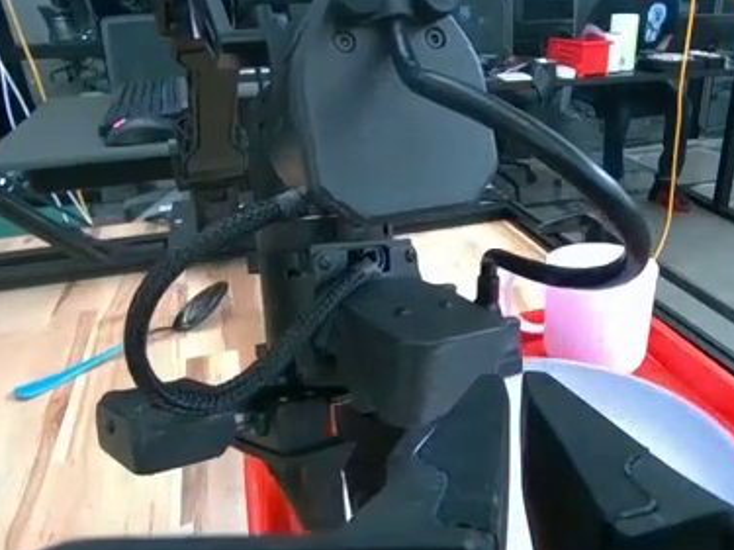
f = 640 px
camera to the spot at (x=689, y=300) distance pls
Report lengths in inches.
105.0 inches
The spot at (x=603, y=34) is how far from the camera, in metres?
3.092 metres
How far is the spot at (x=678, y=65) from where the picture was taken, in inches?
120.5 inches
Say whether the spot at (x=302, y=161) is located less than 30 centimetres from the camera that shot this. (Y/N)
Y
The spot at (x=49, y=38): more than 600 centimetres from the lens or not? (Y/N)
N
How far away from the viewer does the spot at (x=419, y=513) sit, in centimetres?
6.0 centimetres
